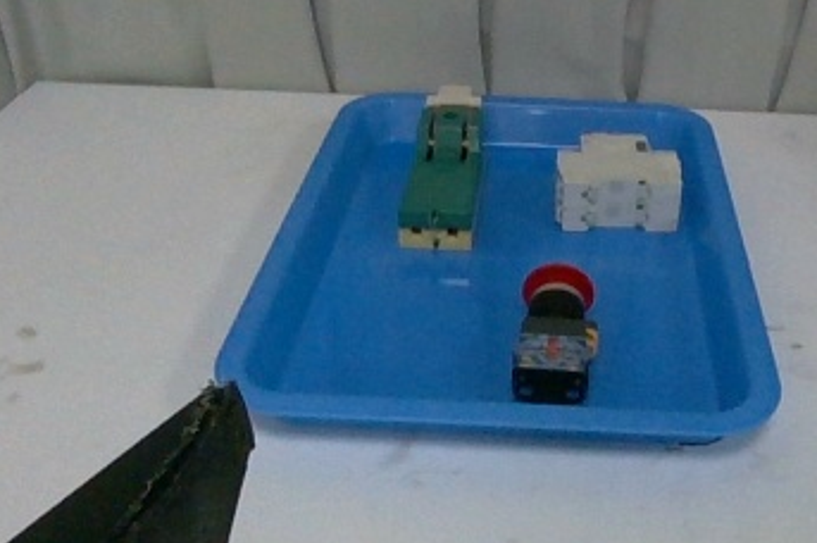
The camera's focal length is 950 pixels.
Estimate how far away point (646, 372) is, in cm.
49.4
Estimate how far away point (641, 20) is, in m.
0.712
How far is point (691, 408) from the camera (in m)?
0.472
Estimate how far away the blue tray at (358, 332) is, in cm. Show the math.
Physical span ~ 26.2 cm
Opposite edges: (267, 256), (750, 277)
Apparent span = sqrt((750 - 267)**2 + (277 - 256)**2) = 483 px
Depth = focal length * physical span / apparent span = 950 * 26.2 / 483 = 51.5 cm
